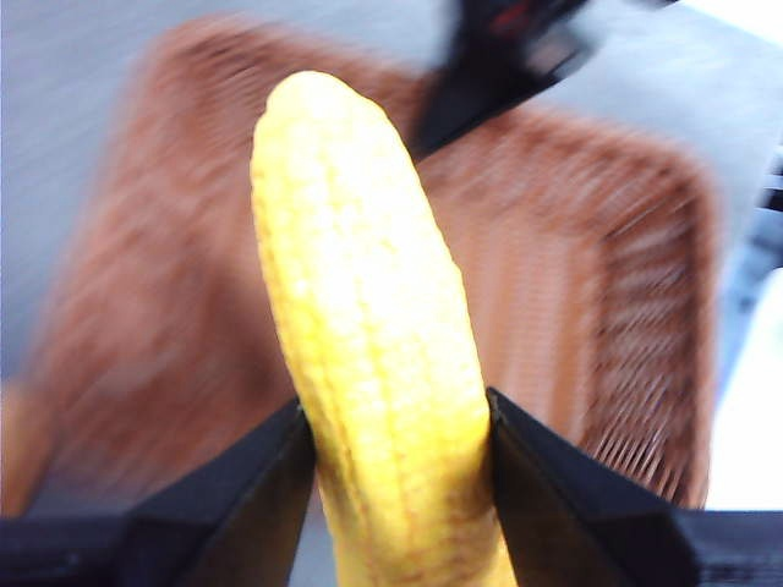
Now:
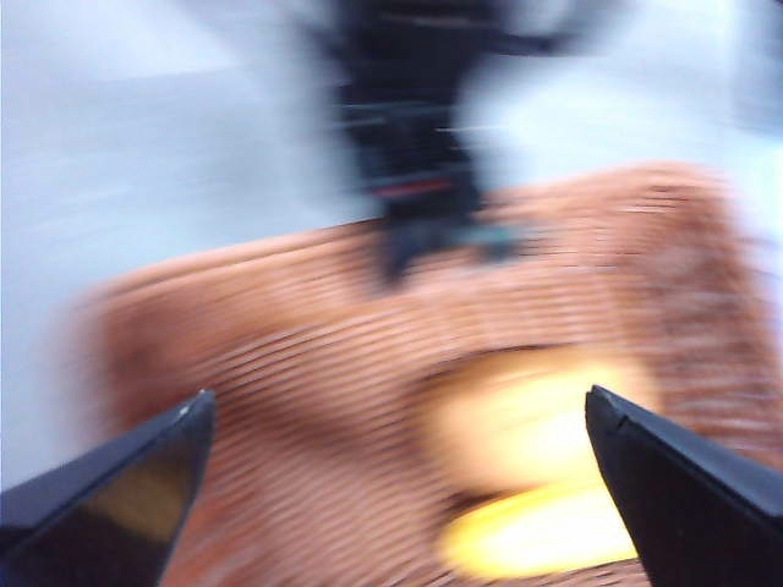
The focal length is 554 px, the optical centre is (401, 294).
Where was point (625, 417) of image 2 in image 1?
on the gripper
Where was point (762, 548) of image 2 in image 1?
on the gripper
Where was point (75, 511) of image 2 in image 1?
on the gripper
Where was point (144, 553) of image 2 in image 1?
on the gripper
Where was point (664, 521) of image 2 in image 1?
on the gripper
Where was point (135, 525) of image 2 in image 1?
on the gripper
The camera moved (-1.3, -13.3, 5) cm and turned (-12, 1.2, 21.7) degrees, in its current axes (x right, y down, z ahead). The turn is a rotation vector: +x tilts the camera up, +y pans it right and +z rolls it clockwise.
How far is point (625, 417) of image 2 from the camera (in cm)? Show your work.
In image 1: it moves with the camera, so can't triangulate
Depth by eye ≈ 11.0 cm
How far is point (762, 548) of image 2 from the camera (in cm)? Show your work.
In image 1: it moves with the camera, so can't triangulate
Depth by eye ≈ 7.2 cm
